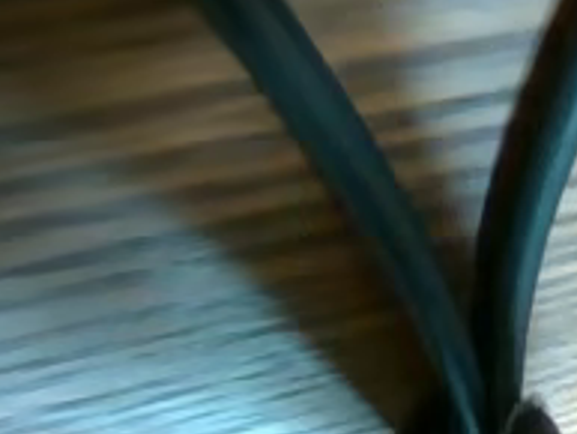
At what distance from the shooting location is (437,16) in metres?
0.061

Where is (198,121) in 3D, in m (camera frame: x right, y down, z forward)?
(-0.005, -0.006, 0.064)

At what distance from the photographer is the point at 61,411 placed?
0.273ft

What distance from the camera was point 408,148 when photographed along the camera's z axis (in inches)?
2.70

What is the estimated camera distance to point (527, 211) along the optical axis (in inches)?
2.89

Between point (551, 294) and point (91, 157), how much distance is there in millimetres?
44

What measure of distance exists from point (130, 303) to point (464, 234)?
0.026 m

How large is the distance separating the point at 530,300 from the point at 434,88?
0.026 meters

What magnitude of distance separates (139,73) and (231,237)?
1.7 cm

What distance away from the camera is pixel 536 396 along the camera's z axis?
99 millimetres

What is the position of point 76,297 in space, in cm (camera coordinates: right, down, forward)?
(-1.4, 0.5, 7.4)

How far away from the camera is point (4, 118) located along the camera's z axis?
61mm

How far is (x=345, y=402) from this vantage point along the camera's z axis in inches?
3.62

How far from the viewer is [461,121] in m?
0.068

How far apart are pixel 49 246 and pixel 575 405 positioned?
0.060 metres

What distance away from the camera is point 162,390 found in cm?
8.4

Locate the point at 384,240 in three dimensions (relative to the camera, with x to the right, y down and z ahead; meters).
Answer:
(0.007, 0.002, 0.073)
